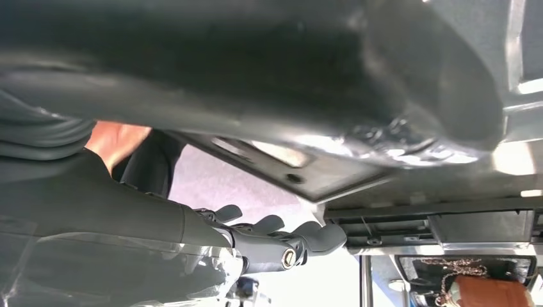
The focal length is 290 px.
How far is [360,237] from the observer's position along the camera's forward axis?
606 millimetres

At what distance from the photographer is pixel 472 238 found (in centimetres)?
46.4

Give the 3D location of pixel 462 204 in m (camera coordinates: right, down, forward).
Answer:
(0.307, 0.083, 0.458)

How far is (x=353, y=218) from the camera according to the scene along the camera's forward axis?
21.72 inches

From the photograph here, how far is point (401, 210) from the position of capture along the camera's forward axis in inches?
20.04

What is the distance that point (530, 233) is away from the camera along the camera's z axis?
0.436 metres

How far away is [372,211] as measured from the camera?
1.748 ft

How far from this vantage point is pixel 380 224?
0.554 meters

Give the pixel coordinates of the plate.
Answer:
[291,170]

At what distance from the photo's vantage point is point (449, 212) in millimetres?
471
